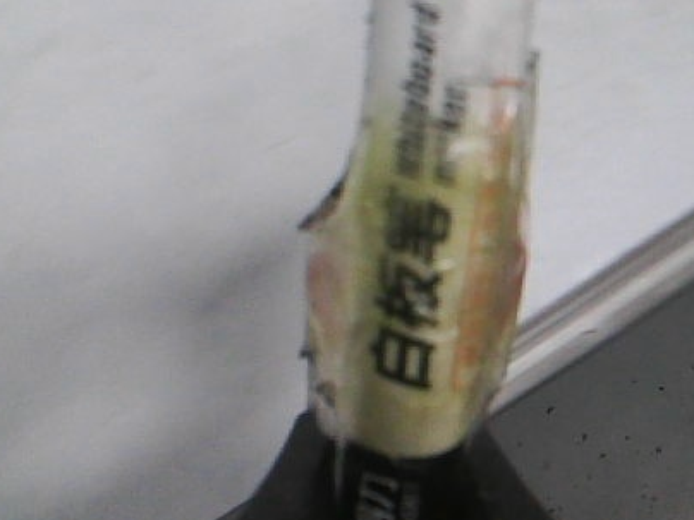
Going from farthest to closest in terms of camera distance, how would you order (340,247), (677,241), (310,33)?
(677,241)
(310,33)
(340,247)

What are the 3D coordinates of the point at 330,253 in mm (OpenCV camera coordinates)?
(-2, -1, 89)

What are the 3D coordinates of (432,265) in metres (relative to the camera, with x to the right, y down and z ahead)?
(0.008, 0.000, 0.081)

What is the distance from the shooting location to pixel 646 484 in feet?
3.179

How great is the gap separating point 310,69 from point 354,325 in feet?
0.317

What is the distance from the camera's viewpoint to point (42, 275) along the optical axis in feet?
0.569

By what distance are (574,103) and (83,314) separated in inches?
4.70

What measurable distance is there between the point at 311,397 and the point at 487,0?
0.178 ft

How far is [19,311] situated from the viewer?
17.5 centimetres

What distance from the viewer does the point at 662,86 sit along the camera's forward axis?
201 mm

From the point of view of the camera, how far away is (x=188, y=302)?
0.188m

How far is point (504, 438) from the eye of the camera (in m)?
1.012

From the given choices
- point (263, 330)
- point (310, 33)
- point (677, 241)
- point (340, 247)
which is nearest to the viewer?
point (340, 247)

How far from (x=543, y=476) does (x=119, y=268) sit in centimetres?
89.7

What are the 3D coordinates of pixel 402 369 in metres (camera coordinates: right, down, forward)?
(0.006, 0.011, 0.087)

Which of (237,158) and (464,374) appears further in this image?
(237,158)

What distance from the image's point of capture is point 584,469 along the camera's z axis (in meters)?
0.986

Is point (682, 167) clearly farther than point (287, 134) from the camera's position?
Yes

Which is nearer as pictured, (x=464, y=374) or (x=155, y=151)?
(x=464, y=374)

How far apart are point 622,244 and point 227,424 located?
0.111 meters

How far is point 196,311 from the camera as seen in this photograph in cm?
18.9

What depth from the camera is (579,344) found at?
0.227 meters
